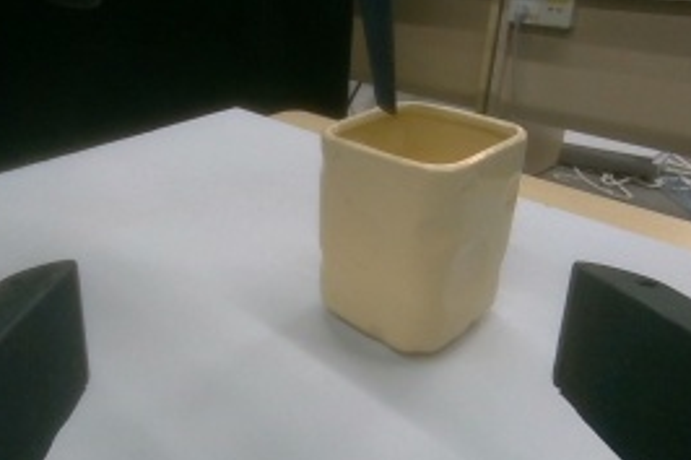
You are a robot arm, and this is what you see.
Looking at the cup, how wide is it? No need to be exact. 10 cm
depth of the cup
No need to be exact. 25 cm
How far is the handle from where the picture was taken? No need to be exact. 23 cm
